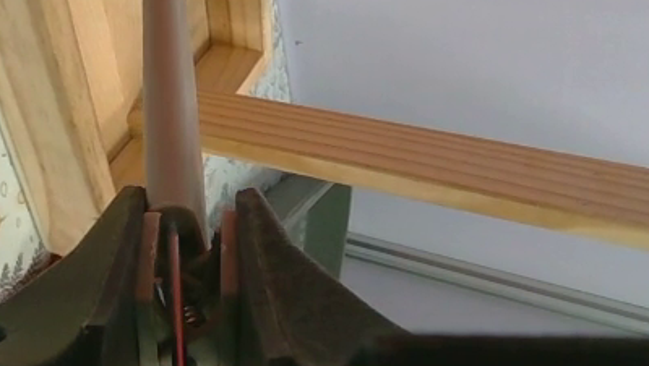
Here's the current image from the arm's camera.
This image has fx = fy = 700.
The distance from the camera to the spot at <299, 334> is 8 centimetres.
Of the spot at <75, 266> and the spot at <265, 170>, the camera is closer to the spot at <75, 266>.
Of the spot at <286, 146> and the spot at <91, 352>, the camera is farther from the spot at <286, 146>.
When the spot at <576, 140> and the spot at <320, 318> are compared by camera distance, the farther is the spot at <576, 140>.
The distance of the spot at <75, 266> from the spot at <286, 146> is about 32 centimetres.
